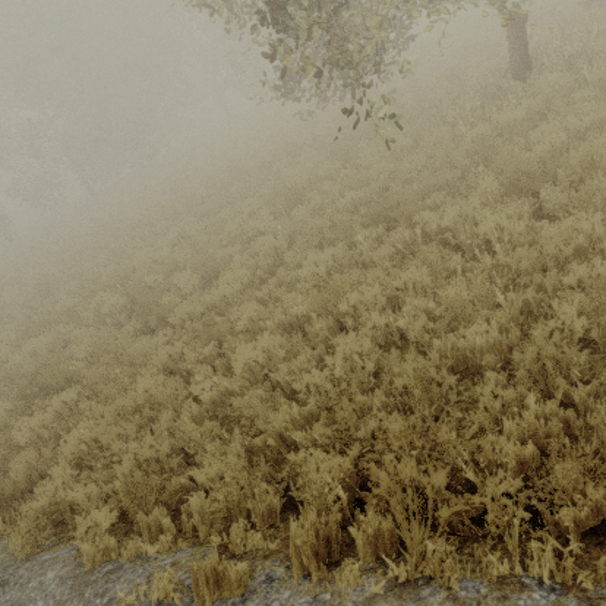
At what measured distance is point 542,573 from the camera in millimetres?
2604

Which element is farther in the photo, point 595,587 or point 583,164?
point 583,164

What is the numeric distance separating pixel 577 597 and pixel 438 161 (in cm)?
839

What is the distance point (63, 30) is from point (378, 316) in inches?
1264

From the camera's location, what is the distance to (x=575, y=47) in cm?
1148

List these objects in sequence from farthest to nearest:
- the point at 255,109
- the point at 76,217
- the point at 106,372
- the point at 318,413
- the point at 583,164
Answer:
the point at 255,109
the point at 76,217
the point at 106,372
the point at 583,164
the point at 318,413

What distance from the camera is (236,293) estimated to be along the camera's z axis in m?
7.84

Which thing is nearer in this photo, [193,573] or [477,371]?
[193,573]

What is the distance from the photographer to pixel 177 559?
3.89 m

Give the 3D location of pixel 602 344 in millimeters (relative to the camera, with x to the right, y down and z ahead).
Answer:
(2733, 386, 4189)

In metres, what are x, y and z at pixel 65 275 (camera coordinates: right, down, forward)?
(-7.86, -0.86, 15.79)

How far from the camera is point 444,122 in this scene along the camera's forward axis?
37.8 ft

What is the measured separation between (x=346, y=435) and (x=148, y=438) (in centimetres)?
223

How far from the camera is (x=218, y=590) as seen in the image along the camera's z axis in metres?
3.23

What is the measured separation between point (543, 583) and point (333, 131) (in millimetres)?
16134

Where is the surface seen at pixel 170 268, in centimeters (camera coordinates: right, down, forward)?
(-326, -82, 1173)

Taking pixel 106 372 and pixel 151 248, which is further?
pixel 151 248

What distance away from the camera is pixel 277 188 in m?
13.3

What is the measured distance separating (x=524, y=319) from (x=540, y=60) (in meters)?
9.46

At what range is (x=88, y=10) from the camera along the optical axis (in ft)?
103

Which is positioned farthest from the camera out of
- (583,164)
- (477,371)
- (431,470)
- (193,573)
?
(583,164)
